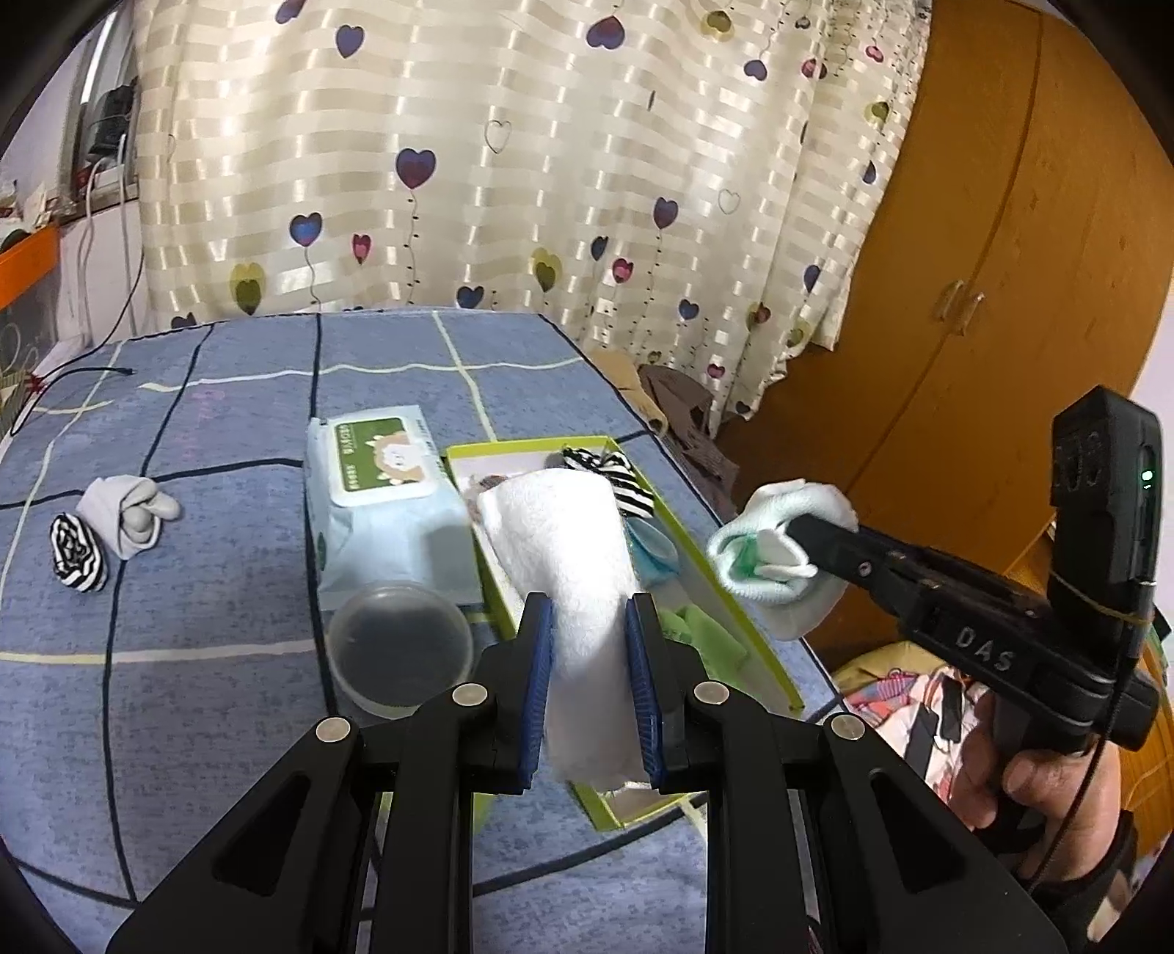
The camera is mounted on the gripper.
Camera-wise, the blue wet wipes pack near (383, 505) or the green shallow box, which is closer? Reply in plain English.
The blue wet wipes pack is closer.
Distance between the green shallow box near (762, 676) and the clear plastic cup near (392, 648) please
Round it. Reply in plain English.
My estimate is 23 cm.
